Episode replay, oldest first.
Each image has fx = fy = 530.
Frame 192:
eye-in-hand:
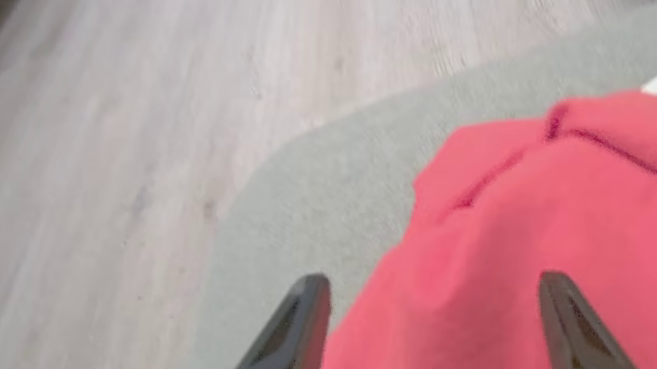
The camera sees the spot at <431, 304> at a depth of 10.9 centimeters.
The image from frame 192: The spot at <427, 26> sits 94.9 centimeters from the camera.
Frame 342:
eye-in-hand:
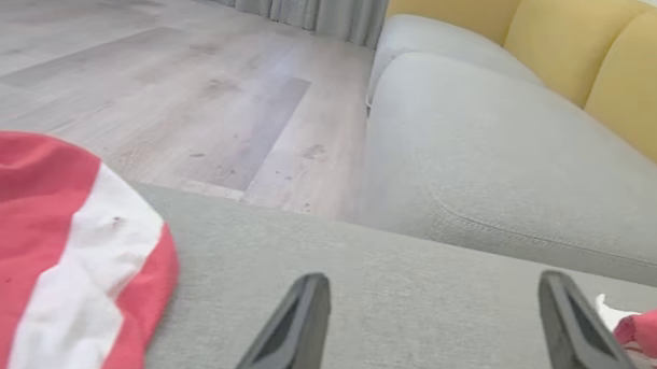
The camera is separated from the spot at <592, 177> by 68.0 centimeters.
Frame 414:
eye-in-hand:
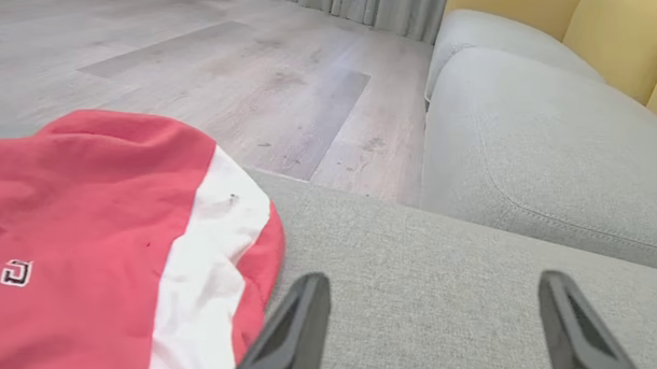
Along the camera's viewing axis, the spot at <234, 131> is 145.1 centimeters out.
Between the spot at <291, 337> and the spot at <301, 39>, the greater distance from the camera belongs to the spot at <301, 39>.
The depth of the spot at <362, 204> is 40.9 centimeters.
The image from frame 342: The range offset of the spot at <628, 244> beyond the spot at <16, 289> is 32.8 centimeters.
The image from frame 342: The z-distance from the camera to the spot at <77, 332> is 21.6 centimeters.
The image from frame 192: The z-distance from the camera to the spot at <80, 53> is 155.9 centimeters.
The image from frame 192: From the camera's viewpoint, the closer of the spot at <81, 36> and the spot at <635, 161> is the spot at <635, 161>.
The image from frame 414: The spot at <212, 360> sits 19.8 centimeters from the camera.
